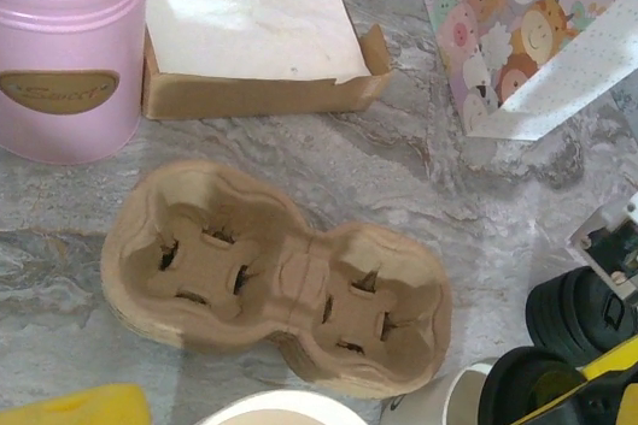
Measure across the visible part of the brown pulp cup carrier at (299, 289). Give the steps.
Actual span ≈ 21.3 cm
Endpoints: (113, 227), (449, 339)
Span in pixels = √((449 - 113)² + (339 - 227)²) = 354 px
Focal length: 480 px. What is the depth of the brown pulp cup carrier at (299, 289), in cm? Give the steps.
Depth = focal length · actual span / span in pixels = 480 · 21.3 / 354 = 28.9 cm
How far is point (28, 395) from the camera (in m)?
0.28
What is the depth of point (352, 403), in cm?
36.0
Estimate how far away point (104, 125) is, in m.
0.31
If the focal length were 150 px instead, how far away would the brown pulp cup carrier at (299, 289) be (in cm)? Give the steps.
Depth = focal length · actual span / span in pixels = 150 · 21.3 / 354 = 9.0 cm
